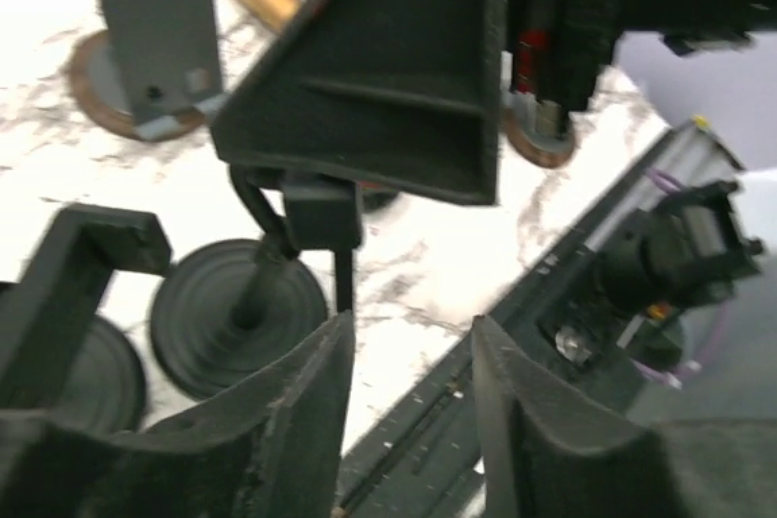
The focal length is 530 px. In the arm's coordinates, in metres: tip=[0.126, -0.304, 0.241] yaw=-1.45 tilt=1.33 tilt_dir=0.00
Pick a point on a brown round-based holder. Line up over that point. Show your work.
Brown round-based holder: pixel (95, 81)
Going straight down, the gripper lands at: (273, 424)
Gap right in the picture ≈ -0.147 m
Gap up in the picture ≈ 0.211 m
Picture right, in the arm's axes = (cos(yaw), sin(yaw)) = (cos(-1.45), sin(-1.45)) = (0.121, -0.993)
Picture up, in the arm's axes = (-sin(yaw), cos(yaw)) = (0.993, 0.121)
Move = gap right × picture right + gap up × picture up = -0.147 × (0.121, -0.993) + 0.211 × (0.993, 0.121) = (0.192, 0.172) m
Target = tip + move = (0.126, -0.304) + (0.192, 0.172) = (0.318, -0.132) m
Distance to move = √(0.192² + 0.172²) = 0.258 m
Already lined up (within 0.02 m)? 0.258 ≥ 0.02, so no
